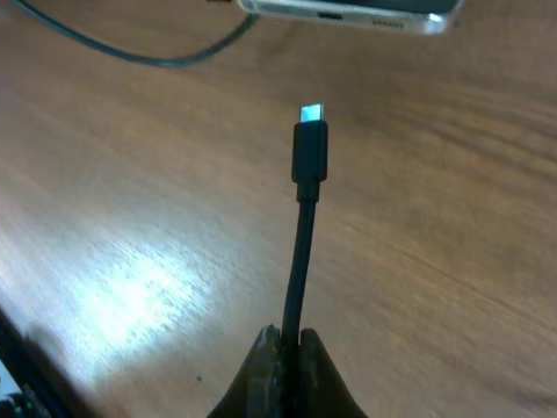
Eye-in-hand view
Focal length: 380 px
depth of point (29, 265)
41.9cm

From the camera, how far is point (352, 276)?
23.6cm

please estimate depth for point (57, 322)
37.8cm

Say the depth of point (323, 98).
27.0cm

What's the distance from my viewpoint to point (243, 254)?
28.1cm

